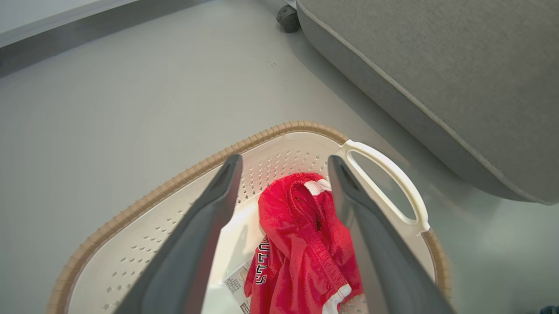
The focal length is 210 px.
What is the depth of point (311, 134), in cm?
23.6
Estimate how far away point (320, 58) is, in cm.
49.8
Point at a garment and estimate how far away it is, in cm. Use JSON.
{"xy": [303, 277], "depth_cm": 22.2}
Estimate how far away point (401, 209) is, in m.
0.365
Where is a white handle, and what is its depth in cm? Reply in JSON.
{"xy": [352, 146], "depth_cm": 22.1}
